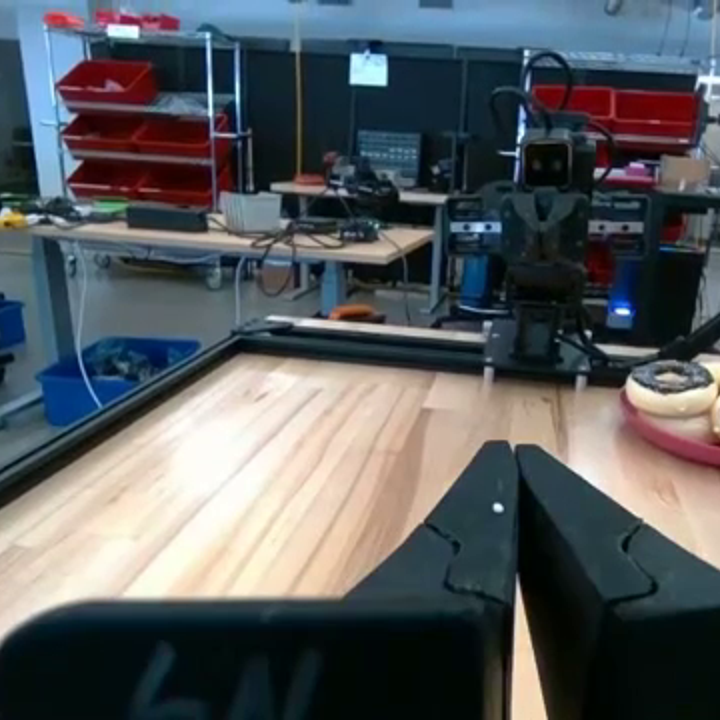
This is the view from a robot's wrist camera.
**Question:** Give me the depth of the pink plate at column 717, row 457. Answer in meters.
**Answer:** 0.544

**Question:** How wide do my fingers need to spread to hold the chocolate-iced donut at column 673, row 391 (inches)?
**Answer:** 3.1

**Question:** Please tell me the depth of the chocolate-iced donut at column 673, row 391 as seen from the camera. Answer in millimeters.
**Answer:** 585

